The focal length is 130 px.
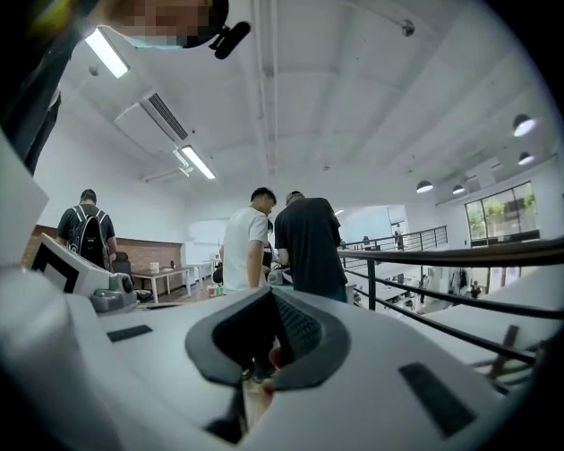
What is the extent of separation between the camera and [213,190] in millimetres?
3814

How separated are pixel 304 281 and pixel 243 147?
10.163ft

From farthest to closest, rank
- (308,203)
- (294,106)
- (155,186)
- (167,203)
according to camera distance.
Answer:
(167,203) > (155,186) > (294,106) > (308,203)

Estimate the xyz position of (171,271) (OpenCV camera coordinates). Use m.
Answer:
(-2.267, 0.965, 2.219)

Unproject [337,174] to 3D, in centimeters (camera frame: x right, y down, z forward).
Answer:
(176.6, -158.1, 396.1)

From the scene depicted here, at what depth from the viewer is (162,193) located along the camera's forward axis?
2.714 metres

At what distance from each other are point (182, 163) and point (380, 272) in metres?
6.216

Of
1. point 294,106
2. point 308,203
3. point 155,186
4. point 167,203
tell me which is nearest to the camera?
point 308,203

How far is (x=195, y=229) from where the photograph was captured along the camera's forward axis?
3.962 meters

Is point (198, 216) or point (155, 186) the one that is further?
point (198, 216)

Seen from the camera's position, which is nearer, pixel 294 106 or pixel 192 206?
pixel 294 106

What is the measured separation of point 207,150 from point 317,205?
2994 millimetres

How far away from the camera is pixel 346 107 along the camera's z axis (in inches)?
81.97

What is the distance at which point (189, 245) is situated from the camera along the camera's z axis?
372.8 cm

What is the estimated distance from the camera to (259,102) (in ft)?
5.589

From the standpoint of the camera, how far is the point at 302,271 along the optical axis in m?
0.803

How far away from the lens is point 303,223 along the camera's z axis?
32.56 inches

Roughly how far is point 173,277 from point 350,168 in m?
6.352

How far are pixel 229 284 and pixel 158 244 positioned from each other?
3202 millimetres

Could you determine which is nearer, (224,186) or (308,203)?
(308,203)

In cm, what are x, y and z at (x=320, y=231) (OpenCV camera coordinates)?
(23.7, 3.5, 81.0)

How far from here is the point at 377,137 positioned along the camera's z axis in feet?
9.228

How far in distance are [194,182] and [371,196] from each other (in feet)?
18.159
